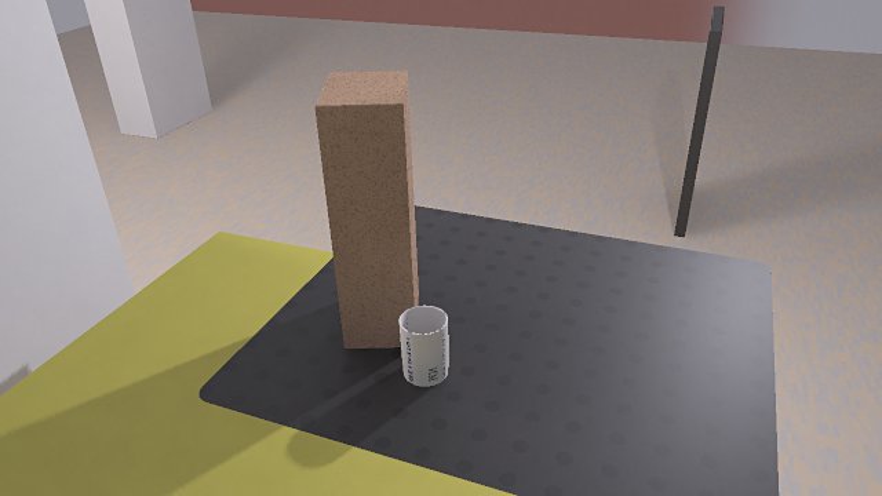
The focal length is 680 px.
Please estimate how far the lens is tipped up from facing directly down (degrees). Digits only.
59
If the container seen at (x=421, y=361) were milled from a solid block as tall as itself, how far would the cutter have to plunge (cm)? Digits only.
5.0
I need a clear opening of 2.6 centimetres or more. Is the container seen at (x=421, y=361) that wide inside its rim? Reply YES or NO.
YES
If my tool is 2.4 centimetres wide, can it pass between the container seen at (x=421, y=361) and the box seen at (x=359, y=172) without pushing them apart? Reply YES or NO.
NO
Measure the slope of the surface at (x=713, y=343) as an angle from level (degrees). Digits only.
0
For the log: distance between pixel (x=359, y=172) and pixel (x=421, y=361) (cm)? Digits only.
16.1
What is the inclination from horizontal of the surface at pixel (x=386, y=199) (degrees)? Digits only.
90
